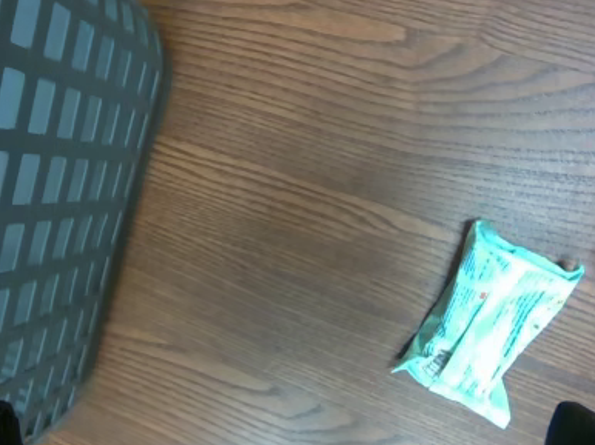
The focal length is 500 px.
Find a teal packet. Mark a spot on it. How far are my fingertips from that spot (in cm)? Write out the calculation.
Where the fingertips would meet: pixel (268, 431), depth ≈ 9.5 cm
Teal packet: pixel (509, 290), depth ≈ 33.9 cm
Forward = object depth - fingertip depth = 33.9 - 9.5 = 24.4 cm
Right of the fingertips ≈ 16.1 cm
Down from the fingertips ≈ -0.9 cm
Straight-line distance = √(forward² + right² + down²) = √(24.4² + 16.1² + (-0.9)²) = 29.2 cm
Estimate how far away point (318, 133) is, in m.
0.375
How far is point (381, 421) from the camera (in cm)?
38.5
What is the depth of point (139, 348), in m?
0.430
